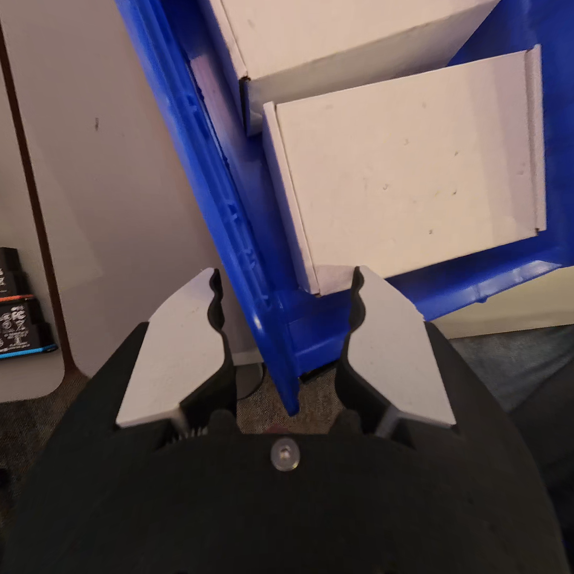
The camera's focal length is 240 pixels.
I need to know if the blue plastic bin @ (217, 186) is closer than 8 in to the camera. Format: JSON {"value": true}
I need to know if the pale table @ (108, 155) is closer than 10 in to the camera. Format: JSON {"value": true}
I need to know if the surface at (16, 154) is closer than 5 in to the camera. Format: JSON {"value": false}
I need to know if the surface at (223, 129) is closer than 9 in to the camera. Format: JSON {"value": true}
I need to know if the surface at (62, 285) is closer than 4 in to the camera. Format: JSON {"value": false}
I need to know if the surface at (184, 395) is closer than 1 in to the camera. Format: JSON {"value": false}
